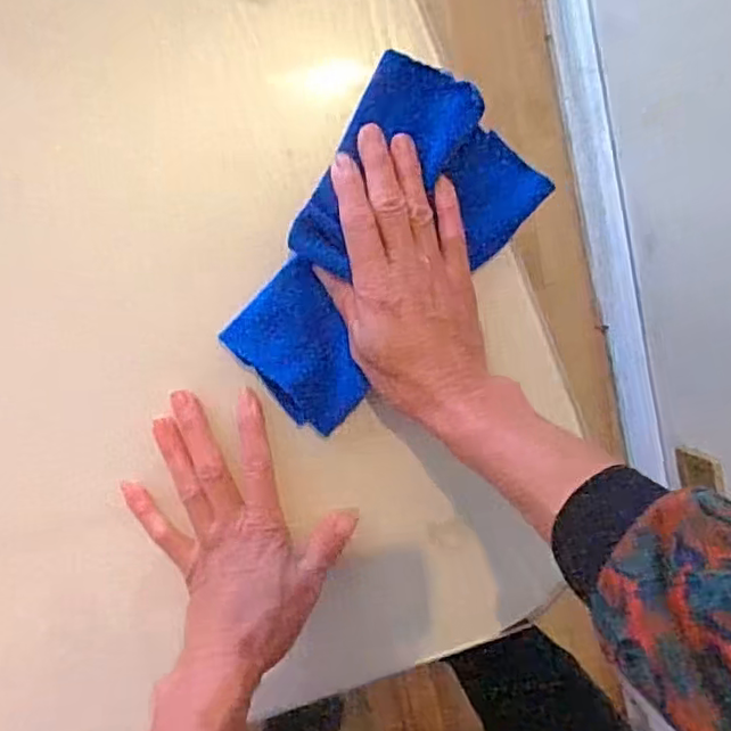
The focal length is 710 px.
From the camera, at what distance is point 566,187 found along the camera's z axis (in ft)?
3.368

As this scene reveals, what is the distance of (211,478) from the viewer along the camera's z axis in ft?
1.480

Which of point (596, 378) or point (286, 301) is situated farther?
point (596, 378)

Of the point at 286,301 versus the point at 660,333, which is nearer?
the point at 286,301

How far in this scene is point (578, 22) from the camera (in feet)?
2.959

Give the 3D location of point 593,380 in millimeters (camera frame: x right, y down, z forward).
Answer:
(345, 23, 1071)

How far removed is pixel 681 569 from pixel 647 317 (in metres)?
0.709

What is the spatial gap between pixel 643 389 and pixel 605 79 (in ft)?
1.390

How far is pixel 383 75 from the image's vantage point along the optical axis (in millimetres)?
433

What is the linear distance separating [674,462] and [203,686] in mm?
792

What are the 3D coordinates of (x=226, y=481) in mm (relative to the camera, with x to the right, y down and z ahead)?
(-89, 74, 454)

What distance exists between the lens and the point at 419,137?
43.9cm

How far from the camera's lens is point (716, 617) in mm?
278

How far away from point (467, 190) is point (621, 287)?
61.6 cm

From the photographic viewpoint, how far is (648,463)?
102.7cm

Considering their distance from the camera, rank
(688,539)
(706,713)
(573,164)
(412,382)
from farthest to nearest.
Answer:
(573,164)
(412,382)
(688,539)
(706,713)

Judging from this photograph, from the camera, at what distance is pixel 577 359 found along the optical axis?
3.496 feet

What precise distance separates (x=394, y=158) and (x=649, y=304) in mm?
612

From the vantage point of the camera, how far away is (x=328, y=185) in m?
0.438

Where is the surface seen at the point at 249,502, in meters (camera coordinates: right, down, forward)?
(-0.073, 0.087, 0.447)

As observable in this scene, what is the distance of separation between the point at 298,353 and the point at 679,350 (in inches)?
24.26

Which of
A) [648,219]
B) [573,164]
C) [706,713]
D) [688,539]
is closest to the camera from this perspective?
[706,713]

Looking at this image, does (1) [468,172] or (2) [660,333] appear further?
(2) [660,333]
